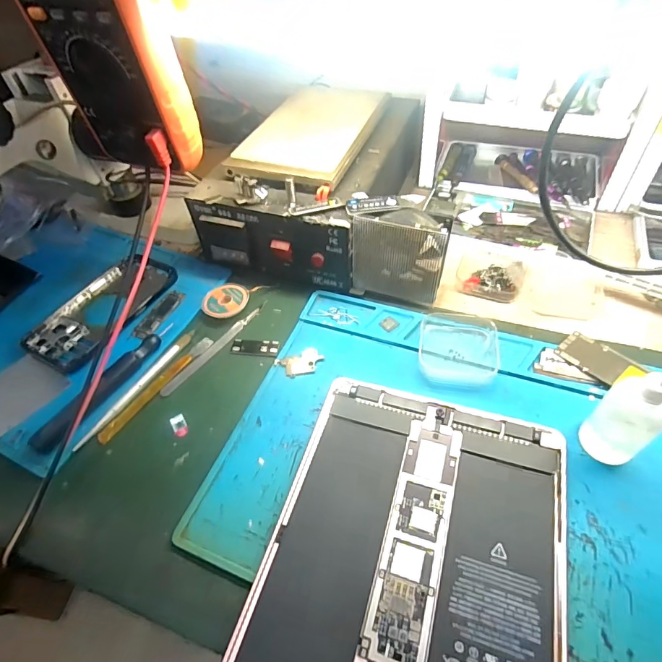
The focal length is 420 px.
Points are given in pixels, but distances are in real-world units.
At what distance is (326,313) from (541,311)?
0.200 metres

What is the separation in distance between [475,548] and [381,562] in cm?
5.9

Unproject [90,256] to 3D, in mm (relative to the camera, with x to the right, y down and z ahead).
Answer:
(-275, -86, 480)

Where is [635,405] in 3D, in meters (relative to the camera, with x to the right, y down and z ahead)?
(0.185, 0.045, 0.254)

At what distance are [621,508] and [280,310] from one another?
30.7 centimetres

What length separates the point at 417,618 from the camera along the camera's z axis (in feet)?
0.786

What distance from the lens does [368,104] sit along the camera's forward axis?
0.451 meters

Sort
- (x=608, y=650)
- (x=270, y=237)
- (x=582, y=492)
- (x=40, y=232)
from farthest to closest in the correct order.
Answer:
1. (x=40, y=232)
2. (x=270, y=237)
3. (x=582, y=492)
4. (x=608, y=650)

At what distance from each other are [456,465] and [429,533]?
0.167 feet

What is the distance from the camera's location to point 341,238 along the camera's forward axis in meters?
0.361

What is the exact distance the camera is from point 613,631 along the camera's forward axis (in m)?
0.232

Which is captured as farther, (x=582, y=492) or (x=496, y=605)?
(x=582, y=492)

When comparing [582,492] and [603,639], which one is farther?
[582,492]

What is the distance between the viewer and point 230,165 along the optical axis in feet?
1.285

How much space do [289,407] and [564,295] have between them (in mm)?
272

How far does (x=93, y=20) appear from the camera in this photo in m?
0.249

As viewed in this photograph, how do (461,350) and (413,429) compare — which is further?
(461,350)

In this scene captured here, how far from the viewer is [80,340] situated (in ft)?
1.287

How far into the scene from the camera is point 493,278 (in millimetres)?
400

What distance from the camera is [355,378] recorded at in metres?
0.350

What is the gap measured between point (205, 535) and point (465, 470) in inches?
7.16

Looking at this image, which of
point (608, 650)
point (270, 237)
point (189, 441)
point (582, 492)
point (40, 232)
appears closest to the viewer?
point (608, 650)

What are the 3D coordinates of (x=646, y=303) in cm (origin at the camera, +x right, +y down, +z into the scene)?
(29.0, -2.5, 38.6)
